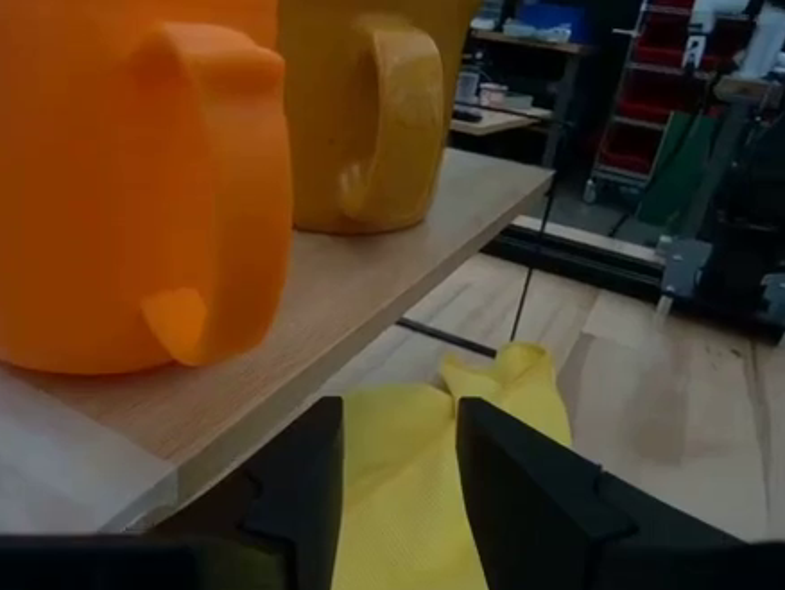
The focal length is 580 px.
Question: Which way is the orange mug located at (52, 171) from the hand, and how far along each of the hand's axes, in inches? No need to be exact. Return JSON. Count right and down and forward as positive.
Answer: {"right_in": -3, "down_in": -2, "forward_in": 1}

